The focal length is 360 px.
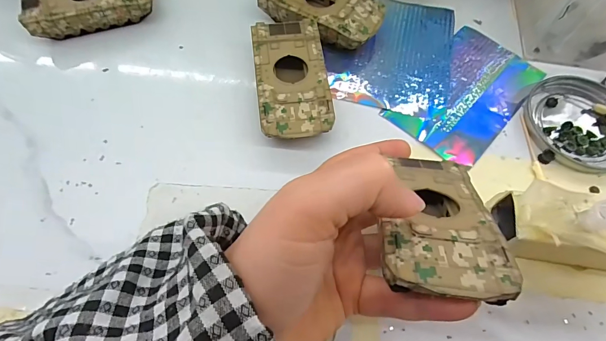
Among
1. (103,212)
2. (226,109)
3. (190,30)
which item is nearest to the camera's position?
(103,212)

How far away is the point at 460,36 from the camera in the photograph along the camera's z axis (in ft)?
1.006

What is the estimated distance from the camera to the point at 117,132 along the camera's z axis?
0.840 ft

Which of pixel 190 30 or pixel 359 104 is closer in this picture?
pixel 359 104

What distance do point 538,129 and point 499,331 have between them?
0.486 feet

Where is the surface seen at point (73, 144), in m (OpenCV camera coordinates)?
(-0.159, -0.018, 0.251)

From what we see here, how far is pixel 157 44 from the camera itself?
0.296 metres

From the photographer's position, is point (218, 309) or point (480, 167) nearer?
point (218, 309)

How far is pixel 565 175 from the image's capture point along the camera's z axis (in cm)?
25.0

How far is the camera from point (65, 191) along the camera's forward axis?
23.6cm

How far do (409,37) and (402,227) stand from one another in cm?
21.1

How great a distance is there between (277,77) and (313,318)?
16.2 cm

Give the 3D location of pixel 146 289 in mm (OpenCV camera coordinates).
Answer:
(-61, 46, 142)

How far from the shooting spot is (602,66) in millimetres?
305

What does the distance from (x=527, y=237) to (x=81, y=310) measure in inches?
8.34

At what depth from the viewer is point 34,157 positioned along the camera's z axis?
9.63 inches

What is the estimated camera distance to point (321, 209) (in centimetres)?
12.1

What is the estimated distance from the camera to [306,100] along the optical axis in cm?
24.5

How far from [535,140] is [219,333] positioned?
0.254 meters

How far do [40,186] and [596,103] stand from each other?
15.86 inches

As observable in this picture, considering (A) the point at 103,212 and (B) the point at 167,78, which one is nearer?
(A) the point at 103,212

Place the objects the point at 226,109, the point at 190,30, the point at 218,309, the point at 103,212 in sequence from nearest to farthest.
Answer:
the point at 218,309 < the point at 103,212 < the point at 226,109 < the point at 190,30

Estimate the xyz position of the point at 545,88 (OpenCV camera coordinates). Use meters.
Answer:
(0.190, -0.064, 0.285)
